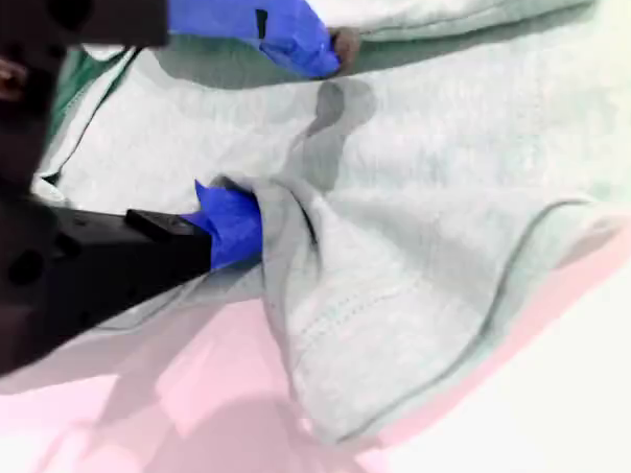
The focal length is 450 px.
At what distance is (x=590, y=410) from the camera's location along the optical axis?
3.63 inches

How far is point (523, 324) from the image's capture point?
0.337 ft

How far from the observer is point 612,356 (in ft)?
0.305

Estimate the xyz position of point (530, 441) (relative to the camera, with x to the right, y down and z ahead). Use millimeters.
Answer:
(45, 47, 96)

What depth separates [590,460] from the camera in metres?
0.090

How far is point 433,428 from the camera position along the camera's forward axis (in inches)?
4.19

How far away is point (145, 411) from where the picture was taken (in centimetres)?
15.5

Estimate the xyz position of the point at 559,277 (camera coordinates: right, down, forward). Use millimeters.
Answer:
(56, 10, 102)

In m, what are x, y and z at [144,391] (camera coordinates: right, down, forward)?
(-0.057, 0.057, 0.158)

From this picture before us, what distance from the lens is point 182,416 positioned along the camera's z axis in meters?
0.147

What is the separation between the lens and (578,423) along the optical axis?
92 mm

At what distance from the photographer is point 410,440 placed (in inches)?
4.27
